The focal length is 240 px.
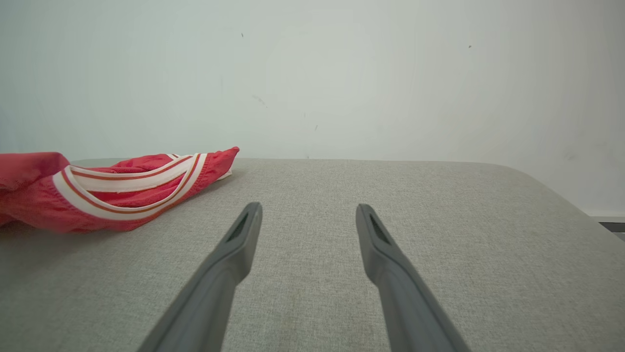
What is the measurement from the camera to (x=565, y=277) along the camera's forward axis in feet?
0.684

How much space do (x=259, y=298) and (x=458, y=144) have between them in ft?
2.202

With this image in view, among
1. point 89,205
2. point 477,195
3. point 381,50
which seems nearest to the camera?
point 89,205

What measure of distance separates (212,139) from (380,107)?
1.671ft

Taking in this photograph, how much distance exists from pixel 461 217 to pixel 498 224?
0.040 metres

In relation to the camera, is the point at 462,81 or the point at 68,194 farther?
the point at 462,81

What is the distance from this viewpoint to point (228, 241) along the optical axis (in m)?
0.087

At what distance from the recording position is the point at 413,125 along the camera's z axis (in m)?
0.652

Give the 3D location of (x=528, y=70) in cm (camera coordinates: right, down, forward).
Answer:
(52.1, -25.0, 55.3)

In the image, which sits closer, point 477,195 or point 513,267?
point 513,267

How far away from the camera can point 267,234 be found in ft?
0.861

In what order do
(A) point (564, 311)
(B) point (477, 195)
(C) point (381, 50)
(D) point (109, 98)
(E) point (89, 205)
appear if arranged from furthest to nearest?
(D) point (109, 98) > (C) point (381, 50) > (B) point (477, 195) > (E) point (89, 205) > (A) point (564, 311)

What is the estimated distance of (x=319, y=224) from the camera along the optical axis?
0.899 feet

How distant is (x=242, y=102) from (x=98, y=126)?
1.770ft

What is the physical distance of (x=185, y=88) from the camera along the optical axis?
0.687 metres

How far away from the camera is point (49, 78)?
28.83 inches

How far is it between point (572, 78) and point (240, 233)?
0.838m

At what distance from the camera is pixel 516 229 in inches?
10.46

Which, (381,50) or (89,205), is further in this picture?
(381,50)

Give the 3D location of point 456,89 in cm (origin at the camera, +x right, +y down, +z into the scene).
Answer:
(36.5, -21.5, 59.6)

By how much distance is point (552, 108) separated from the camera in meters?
0.584

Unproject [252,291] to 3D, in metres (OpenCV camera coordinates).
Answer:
(-0.050, 0.100, 0.208)

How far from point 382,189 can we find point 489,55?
0.490 meters
